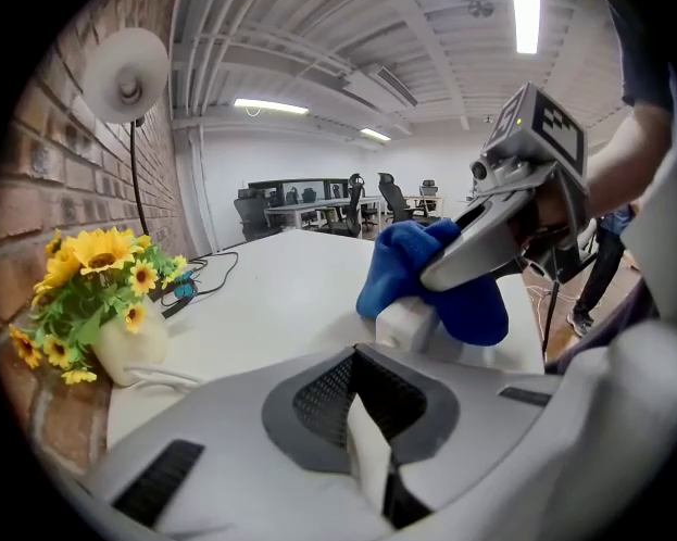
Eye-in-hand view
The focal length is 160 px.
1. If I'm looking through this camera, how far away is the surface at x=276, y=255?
0.4 metres
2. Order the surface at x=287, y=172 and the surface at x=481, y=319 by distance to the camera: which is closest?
the surface at x=481, y=319
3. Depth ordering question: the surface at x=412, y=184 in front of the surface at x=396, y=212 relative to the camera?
no
